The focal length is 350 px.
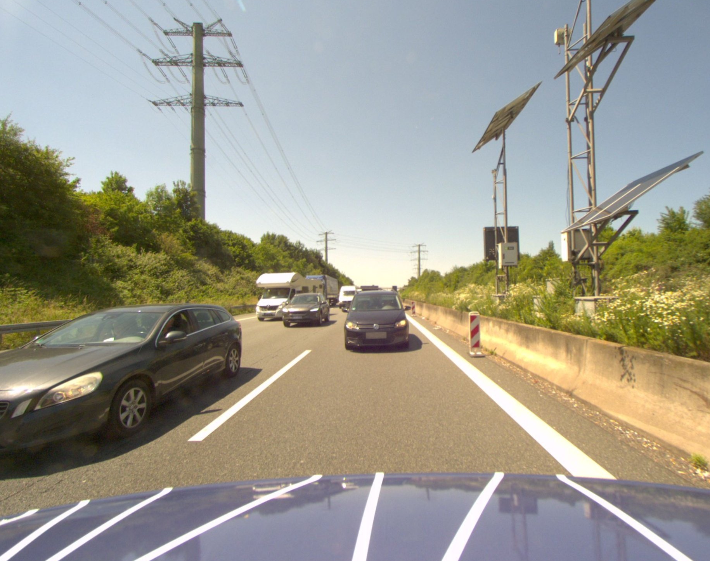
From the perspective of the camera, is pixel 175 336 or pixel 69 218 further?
pixel 69 218

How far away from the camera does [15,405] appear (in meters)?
3.37

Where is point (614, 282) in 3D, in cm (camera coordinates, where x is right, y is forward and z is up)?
(2844, 3643, -23)

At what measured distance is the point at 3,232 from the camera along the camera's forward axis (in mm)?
19985

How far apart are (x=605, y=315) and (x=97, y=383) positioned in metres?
6.29

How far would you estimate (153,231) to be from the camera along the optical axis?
35343 millimetres

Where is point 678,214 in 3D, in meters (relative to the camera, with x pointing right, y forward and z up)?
(33.44, 34.26, 6.75)

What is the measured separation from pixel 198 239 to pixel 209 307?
21473mm

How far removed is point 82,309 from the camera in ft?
62.4

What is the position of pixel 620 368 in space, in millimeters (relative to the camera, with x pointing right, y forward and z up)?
(3116, 3851, -1026)

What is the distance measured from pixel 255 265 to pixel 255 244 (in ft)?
16.3

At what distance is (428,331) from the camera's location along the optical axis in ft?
46.6

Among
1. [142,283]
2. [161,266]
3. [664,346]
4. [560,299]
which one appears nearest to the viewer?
[664,346]

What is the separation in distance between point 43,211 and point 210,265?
22.5 m

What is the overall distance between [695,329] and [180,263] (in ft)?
123

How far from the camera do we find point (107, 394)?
3757 mm

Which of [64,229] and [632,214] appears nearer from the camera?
[632,214]

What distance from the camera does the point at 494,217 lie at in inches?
436

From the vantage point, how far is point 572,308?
5799mm

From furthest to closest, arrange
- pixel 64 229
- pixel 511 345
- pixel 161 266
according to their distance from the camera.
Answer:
pixel 161 266, pixel 64 229, pixel 511 345

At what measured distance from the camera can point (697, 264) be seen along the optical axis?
27.9 meters

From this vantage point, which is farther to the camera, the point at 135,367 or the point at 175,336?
the point at 175,336

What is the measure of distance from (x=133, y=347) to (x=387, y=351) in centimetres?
602
